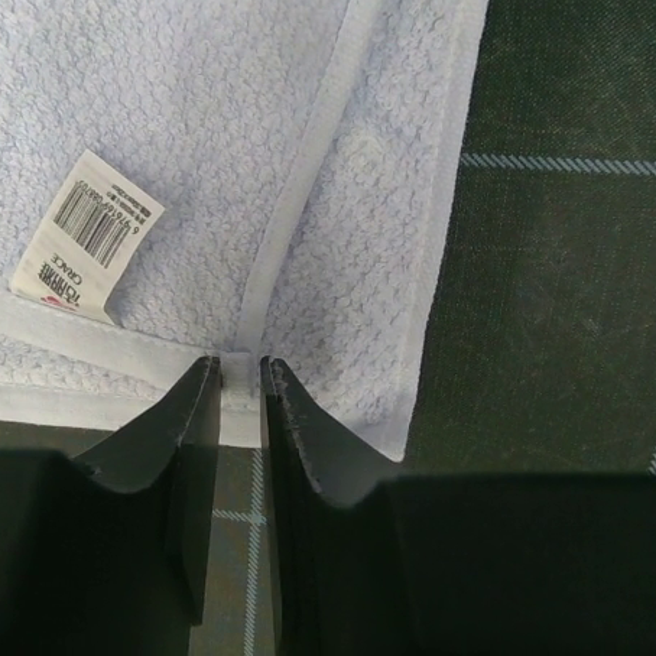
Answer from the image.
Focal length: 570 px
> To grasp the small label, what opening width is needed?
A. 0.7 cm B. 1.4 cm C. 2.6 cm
C
